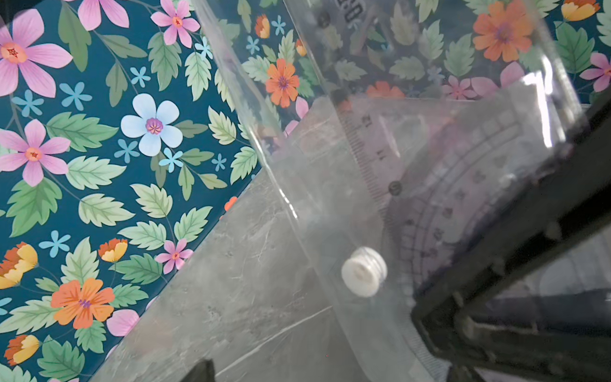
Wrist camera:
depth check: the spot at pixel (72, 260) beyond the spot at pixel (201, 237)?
nope
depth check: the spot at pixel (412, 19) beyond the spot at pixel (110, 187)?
nope
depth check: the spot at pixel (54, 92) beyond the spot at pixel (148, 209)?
nope
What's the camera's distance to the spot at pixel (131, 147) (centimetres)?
around 51.1cm
